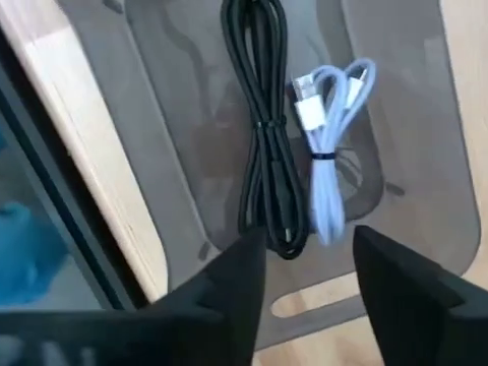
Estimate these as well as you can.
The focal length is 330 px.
> The grey translucent bin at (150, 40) — left of the gripper or not?
Yes
> How far does the hand need to go straight ahead to be even with the grey translucent bin in centimetres?
9.9 cm
